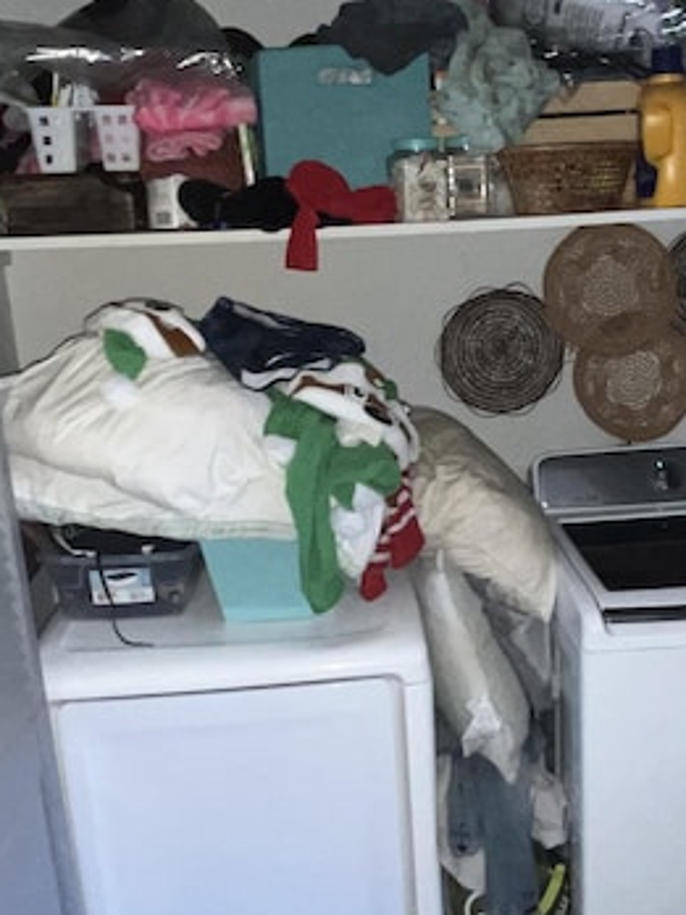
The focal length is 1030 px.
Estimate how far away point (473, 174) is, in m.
1.82
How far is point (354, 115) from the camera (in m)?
1.76
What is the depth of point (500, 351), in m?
2.37
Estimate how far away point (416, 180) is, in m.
1.77
